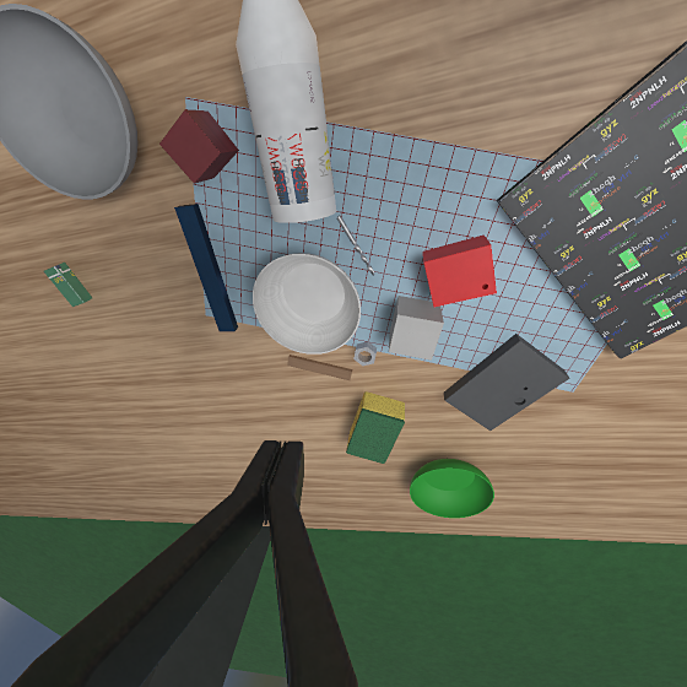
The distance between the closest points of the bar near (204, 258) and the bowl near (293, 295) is 6.0 cm.
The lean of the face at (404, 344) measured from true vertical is 90°.
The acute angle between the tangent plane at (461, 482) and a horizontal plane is 2°.
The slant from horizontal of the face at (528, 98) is 0°.
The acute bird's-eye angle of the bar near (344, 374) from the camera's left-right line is 10°.
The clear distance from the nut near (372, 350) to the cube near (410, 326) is 3.0 cm.
